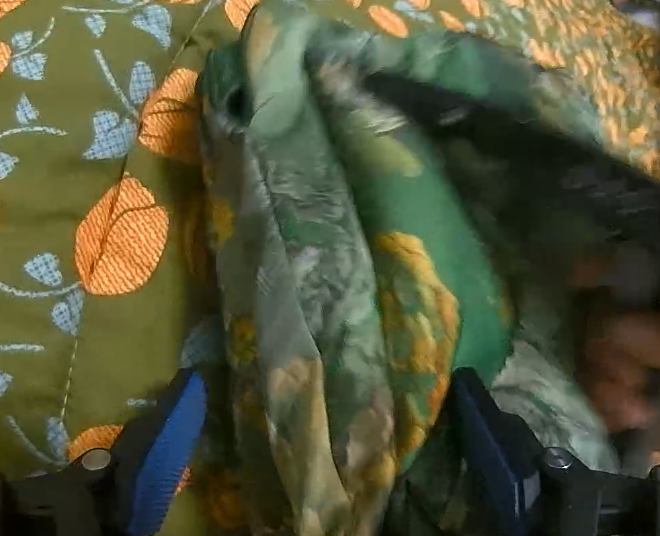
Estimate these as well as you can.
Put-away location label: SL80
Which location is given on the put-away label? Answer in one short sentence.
The put-away location is SL80.

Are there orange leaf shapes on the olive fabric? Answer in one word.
Yes

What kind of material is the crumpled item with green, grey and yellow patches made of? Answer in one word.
Fabric

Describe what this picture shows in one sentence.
A gripper with blue pads is around a bunched-up green patterned cloth, which lies on an olive fabric printed with orange and light blue leaves.

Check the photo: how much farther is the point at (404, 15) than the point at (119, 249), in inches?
4.5 inches.

